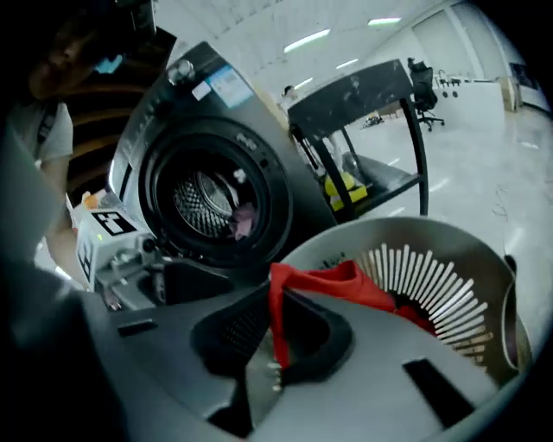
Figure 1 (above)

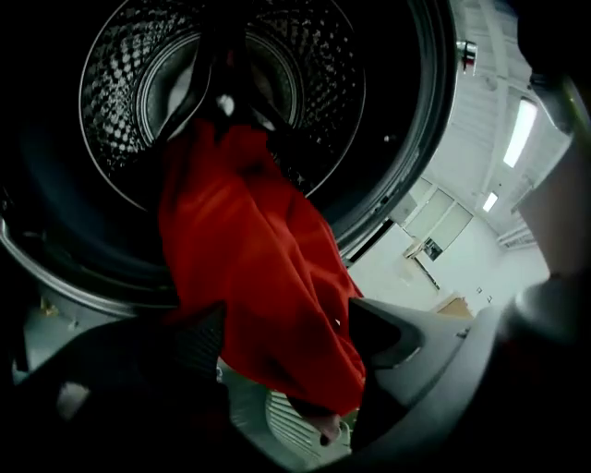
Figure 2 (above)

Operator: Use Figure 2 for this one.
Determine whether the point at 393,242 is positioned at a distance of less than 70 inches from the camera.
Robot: No
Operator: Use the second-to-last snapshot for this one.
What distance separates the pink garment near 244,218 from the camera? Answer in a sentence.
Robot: The camera sees the pink garment near 244,218 at a depth of 20.0 inches.
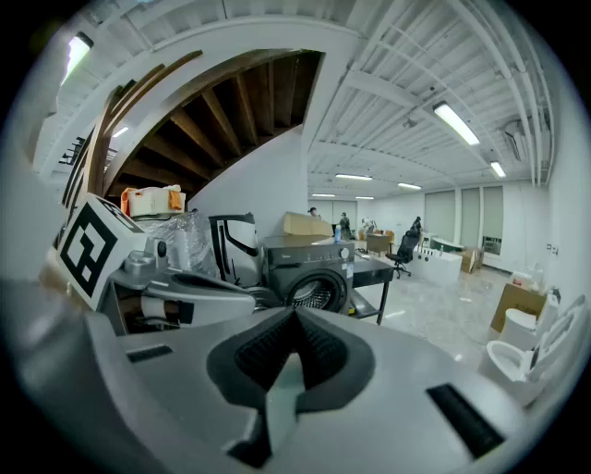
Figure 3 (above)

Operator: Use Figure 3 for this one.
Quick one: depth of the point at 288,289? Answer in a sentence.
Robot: The point at 288,289 lies at roughly 31.4 inches from the camera.
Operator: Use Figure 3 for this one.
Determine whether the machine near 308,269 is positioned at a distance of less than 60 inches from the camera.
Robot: Yes
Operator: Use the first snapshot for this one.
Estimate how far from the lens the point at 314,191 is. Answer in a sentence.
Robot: Relative to the camera, the point at 314,191 sits at a depth of 13.5 inches.
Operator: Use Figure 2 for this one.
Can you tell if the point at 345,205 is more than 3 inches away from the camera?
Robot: Yes
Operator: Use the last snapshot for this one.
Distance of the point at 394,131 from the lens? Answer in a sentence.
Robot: Seen from the camera, the point at 394,131 lies at a depth of 70.4 inches.
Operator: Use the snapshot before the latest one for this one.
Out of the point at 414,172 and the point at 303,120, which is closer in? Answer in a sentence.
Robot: Looking at the point at 414,172 and the point at 303,120, the camera sits closer to the point at 414,172.
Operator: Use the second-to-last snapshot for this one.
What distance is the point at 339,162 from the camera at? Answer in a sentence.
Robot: The point at 339,162 lies at roughly 8.3 inches from the camera.
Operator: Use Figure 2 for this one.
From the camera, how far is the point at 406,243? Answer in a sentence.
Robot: Measured from the camera, the point at 406,243 is 90.2 inches away.
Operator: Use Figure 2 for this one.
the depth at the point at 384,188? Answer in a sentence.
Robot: The distance from the camera to the point at 384,188 is 6.6 inches.
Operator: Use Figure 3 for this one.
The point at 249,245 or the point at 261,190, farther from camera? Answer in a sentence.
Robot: Looking at the point at 249,245 and the point at 261,190, the one further back is the point at 261,190.
